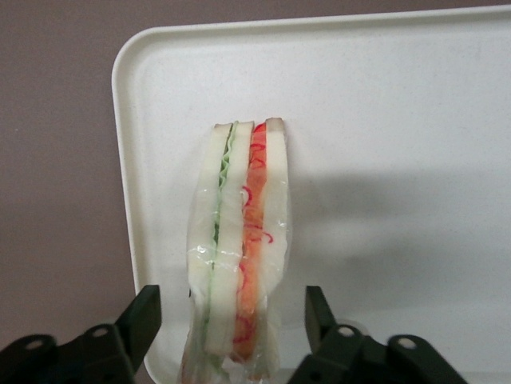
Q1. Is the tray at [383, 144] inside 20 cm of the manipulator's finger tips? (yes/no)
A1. yes

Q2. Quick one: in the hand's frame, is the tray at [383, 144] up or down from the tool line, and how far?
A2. 7.9 cm up

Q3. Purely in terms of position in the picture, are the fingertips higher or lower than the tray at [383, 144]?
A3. lower

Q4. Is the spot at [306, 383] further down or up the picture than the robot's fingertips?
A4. down

